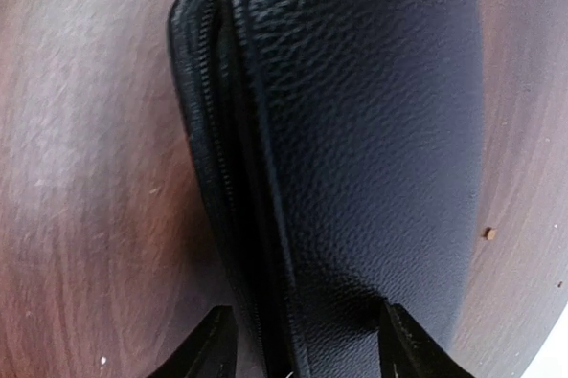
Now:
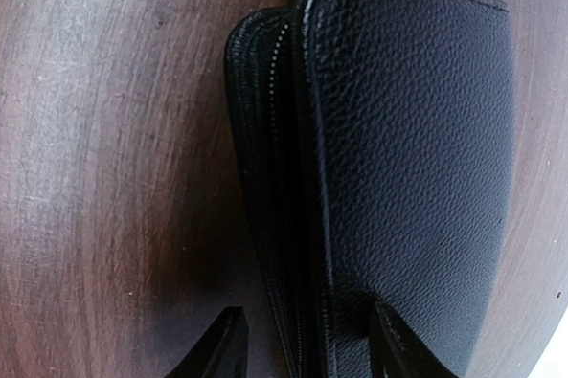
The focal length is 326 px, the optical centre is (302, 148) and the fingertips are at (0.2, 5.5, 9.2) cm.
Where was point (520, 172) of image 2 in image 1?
[515, 147]
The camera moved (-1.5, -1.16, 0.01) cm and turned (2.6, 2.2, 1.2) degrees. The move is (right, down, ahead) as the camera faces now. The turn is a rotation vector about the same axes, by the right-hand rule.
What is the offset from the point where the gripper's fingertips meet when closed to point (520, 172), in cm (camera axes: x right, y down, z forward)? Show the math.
In image 1: (515, 147)
Lens distortion: too large to triangulate
Depth ~ 17.5 cm
Right of the camera ~ 13.9 cm
Down from the camera ~ 1.6 cm
Offset = (right, down, depth) - fingertips = (13.9, 1.6, 17.5) - (0.2, 5.5, 9.2) = (13.7, -3.9, 8.3) cm
Is that point where the fingertips would close? no
